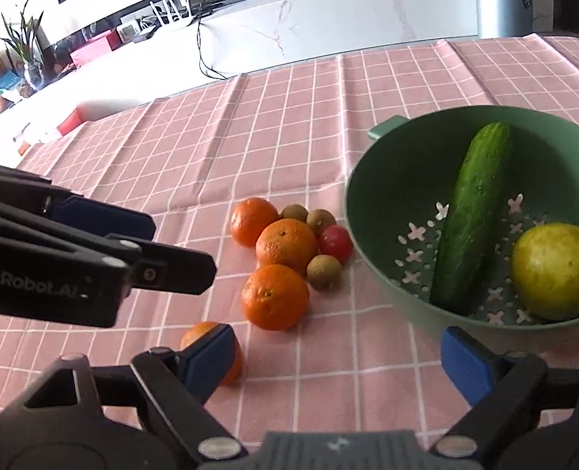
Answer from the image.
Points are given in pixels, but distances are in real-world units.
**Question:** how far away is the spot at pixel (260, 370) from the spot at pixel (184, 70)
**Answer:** 1.812 meters

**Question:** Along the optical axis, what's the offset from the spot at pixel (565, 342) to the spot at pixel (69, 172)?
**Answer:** 0.388 meters

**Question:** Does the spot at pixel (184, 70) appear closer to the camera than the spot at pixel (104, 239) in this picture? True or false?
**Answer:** false

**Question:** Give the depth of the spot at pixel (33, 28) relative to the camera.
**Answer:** 1.728 meters

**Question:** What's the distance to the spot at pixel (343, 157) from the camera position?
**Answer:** 0.406 meters

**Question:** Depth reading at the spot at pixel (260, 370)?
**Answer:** 0.265 meters

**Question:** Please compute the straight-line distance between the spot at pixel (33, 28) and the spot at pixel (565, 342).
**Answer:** 2.573 meters

